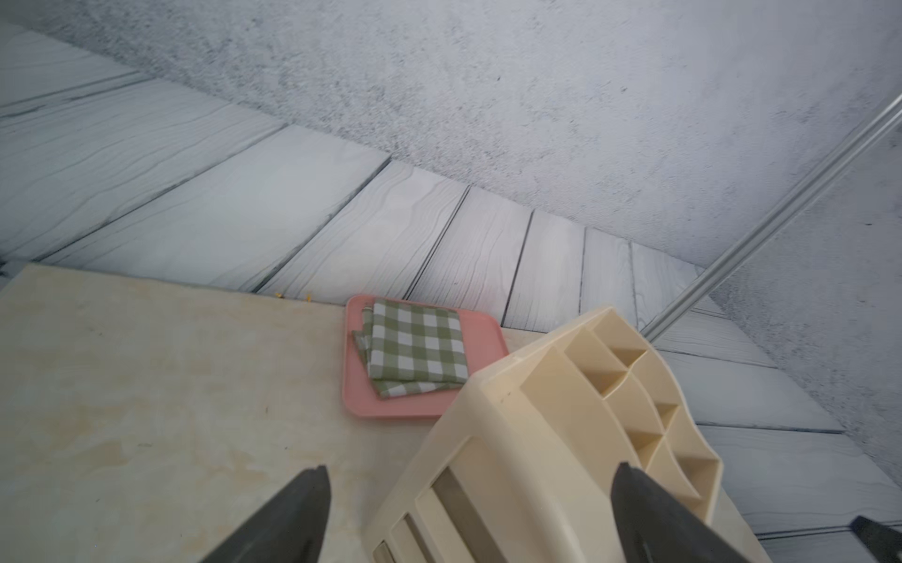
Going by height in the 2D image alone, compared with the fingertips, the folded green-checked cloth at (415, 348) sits higher.
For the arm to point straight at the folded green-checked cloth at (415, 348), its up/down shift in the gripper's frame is 21.0 cm down.
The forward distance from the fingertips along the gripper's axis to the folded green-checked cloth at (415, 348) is 35.7 cm.
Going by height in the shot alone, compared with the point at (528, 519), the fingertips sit higher.
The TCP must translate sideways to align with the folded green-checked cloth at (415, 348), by 7.3 cm to the left.
